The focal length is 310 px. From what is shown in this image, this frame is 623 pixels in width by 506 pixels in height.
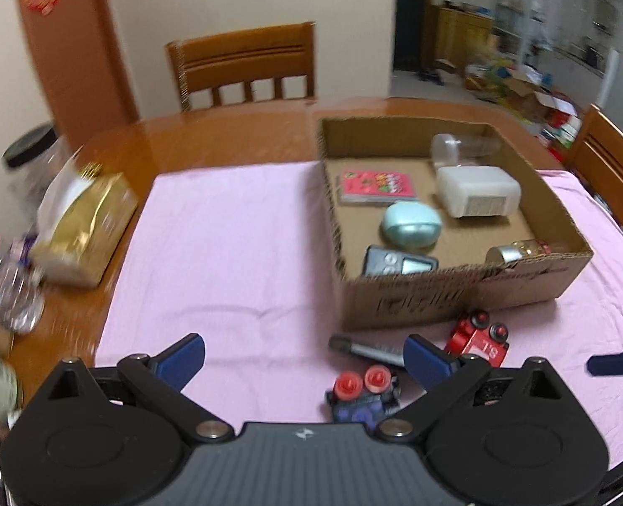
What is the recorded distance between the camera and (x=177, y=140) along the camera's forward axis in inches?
18.81

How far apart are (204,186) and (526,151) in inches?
22.10

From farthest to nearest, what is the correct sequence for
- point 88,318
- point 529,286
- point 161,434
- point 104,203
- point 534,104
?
point 534,104
point 104,203
point 88,318
point 529,286
point 161,434

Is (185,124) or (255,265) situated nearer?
(255,265)

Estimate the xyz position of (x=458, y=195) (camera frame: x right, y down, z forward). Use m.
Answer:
(0.151, -0.060, 0.291)

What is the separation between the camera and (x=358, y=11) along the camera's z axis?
1494 millimetres

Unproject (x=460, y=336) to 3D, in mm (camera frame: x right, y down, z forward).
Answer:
(119, 65, 222)

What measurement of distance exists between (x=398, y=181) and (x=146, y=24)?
2.05m

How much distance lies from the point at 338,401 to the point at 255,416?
66 mm

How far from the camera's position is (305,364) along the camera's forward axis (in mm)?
236

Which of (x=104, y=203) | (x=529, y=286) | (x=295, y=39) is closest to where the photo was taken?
(x=529, y=286)

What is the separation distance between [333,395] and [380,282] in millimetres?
84

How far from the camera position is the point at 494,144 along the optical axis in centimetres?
34.8

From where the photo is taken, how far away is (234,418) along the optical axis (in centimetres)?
20.6

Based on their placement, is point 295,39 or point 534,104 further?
point 534,104

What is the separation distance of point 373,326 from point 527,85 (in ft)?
10.99

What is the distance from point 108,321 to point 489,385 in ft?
1.03

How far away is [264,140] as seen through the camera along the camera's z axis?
459 mm

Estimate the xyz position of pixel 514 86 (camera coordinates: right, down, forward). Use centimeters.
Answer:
(200.5, -166.4, 227.1)

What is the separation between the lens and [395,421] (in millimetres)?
62

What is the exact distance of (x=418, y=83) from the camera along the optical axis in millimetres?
2725

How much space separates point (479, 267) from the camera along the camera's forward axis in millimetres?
197
